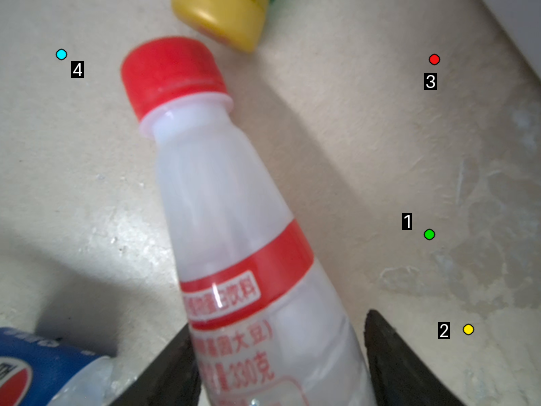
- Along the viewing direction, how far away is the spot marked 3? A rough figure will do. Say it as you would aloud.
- nine centimetres
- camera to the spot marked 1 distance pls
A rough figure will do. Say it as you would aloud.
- eleven centimetres
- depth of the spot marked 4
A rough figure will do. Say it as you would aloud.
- ten centimetres
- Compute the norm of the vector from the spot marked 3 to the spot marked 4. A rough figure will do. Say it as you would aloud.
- fifteen centimetres
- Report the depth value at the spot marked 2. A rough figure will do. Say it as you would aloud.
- eleven centimetres
